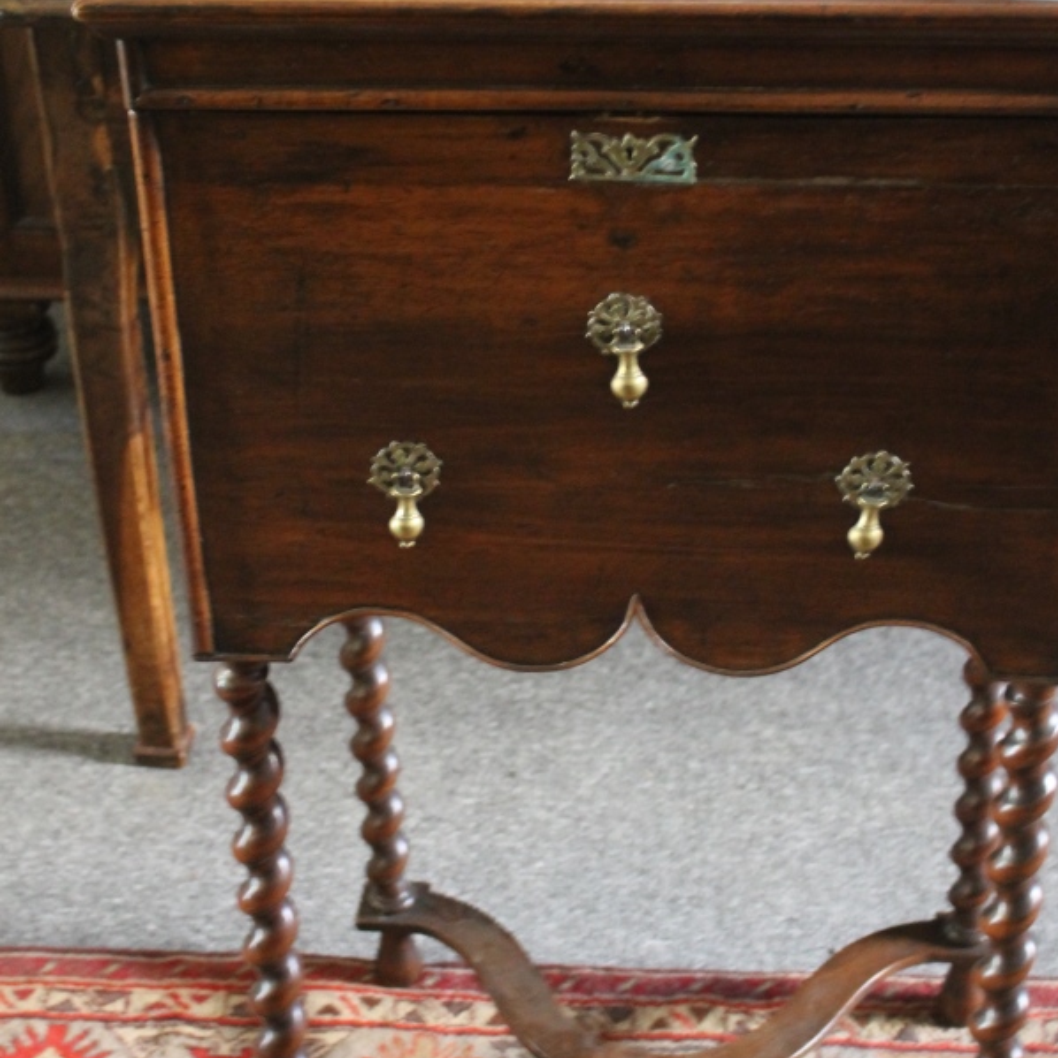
The spiral twist turned leg seen at column 996, row 1027 is how far from the camera (feet)? Round it. Write numbers in words.

Six feet.

Camera-to-antique furniture leg seen at column 115, row 375 range (feet)? Round it. Write numbers in words.

Eight feet.

Depth of the antique walnut box on stand from the viewer (feet)? Round it. Write numbers in words.

Five feet.

What's the distance from my viewpoint to the point at column 743, row 786 (feet)? Round it. Write numbers in words.

Eight feet.

